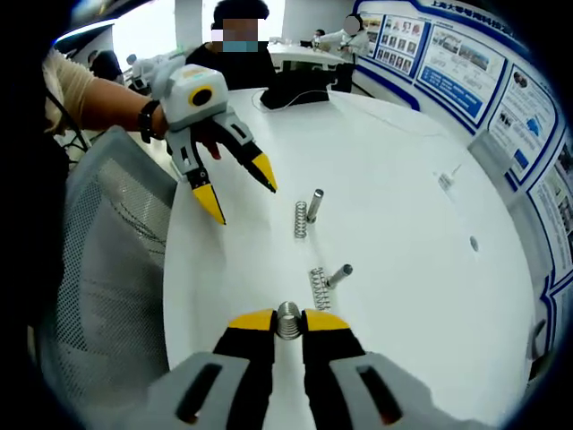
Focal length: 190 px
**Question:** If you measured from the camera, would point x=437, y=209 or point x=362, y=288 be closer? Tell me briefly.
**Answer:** Closer: point x=362, y=288

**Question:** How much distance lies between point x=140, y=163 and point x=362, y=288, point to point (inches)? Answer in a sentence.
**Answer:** I'd say 14.6 inches.

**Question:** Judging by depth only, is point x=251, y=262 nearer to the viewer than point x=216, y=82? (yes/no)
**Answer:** no

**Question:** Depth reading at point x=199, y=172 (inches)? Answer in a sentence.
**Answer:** I'd estimate 7.1 inches.

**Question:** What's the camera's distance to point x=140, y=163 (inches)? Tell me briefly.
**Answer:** Roughly 8.4 inches.

